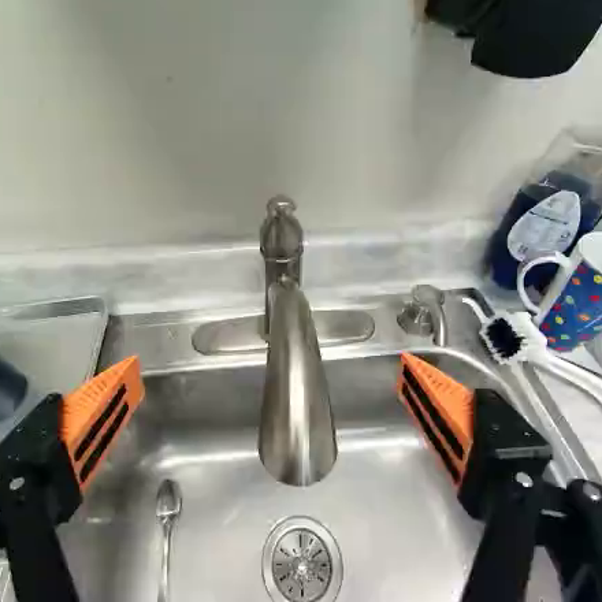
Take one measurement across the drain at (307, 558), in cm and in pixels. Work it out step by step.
Actual size ≈ 11.5 cm
Endpoints: (262, 558), (341, 558)
Size in the image = 341 - 262 = 79 px
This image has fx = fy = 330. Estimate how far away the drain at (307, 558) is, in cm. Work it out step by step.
Depth = focal length · actual size / size in the image = 330 · 11.5 / 79 = 48.0 cm
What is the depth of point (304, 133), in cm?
37.4
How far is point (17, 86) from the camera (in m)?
0.320
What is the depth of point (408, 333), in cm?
46.6
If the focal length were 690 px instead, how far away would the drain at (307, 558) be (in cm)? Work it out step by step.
Depth = focal length · actual size / size in the image = 690 · 11.5 / 79 = 100.4 cm
